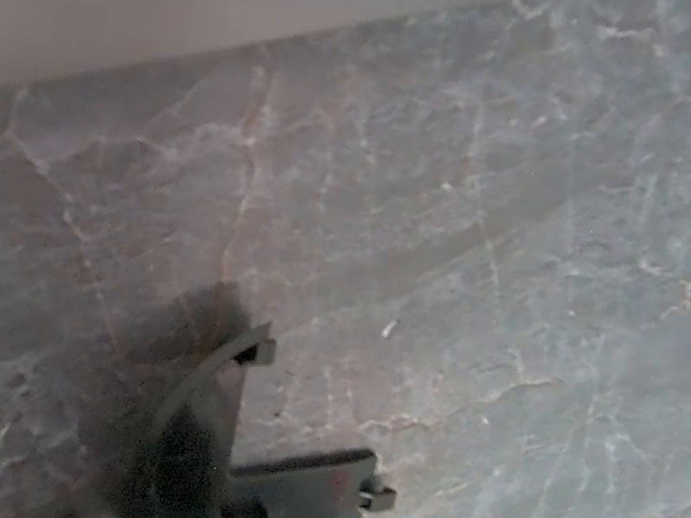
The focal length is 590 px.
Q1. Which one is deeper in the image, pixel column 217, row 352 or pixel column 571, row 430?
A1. pixel column 571, row 430

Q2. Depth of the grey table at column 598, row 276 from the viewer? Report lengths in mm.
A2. 137 millimeters

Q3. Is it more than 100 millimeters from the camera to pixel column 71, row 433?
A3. nope

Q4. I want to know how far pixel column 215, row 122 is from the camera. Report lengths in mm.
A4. 78 millimeters

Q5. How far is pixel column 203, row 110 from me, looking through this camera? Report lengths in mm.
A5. 76 millimeters

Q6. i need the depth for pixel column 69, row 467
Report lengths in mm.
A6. 84 millimeters

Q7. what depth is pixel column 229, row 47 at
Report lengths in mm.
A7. 75 millimeters

